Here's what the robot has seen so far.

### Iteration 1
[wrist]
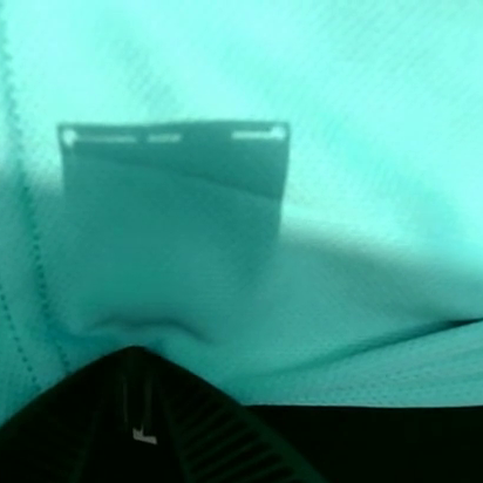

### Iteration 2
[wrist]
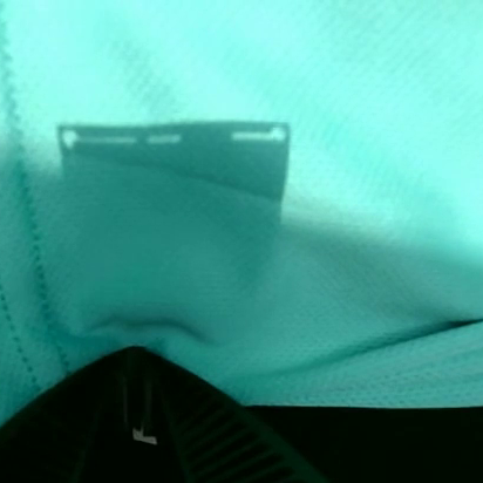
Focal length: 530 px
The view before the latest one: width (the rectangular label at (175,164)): 4.8 cm
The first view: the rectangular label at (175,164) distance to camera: 10.8 cm
